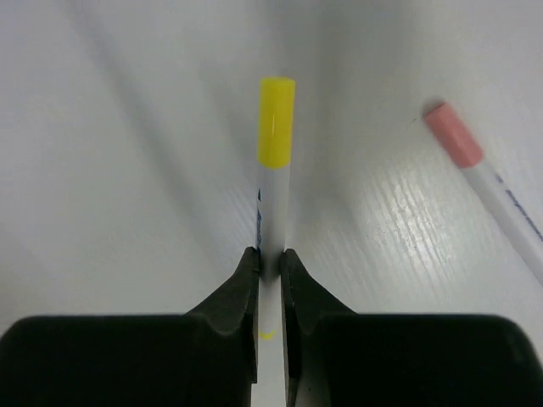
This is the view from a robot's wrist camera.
The yellow cap at x=276, y=89 has a depth from the camera of 112 millimetres.
The pink-capped marker at x=445, y=125 has a depth from the camera of 156 millimetres.
The span of the yellow cap at x=276, y=89 along its longest direction is 31 millimetres.
